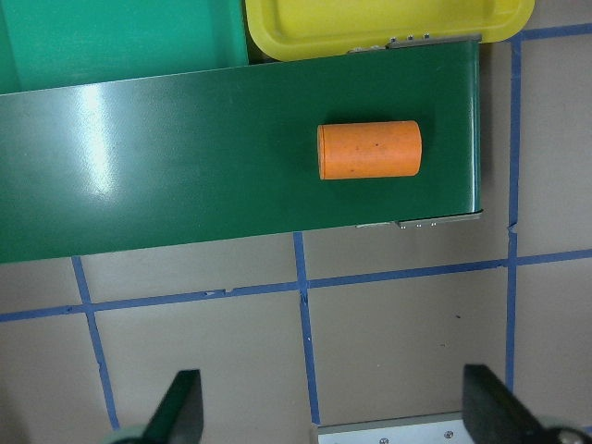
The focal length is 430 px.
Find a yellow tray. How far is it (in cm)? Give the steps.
Location: (292, 30)
Endpoints: (250, 30), (519, 30)
Size in the image = 519 - 250 = 269 px
Real size: about 24.9 cm
Depth = focal length * real size / size in the image = 430 * 24.9 / 269 = 39.8 cm
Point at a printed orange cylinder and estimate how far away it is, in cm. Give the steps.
Location: (376, 148)
Endpoints: (318, 152), (420, 148)
Size in the image = sqrt((420 - 318)^2 + (152 - 148)^2) = 102 px
Real size: about 8.3 cm
Depth = focal length * real size / size in the image = 430 * 8.3 / 102 = 35.0 cm
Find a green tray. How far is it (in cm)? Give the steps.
Location: (196, 156)
Endpoints: (230, 69), (248, 235)
Size in the image = sqrt((248 - 230)^2 + (235 - 69)^2) = 167 px
Real size: about 14.5 cm
Depth = focal length * real size / size in the image = 430 * 14.5 / 167 = 37.3 cm
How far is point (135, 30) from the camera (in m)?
0.417
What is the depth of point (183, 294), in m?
0.488
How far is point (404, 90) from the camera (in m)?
0.371
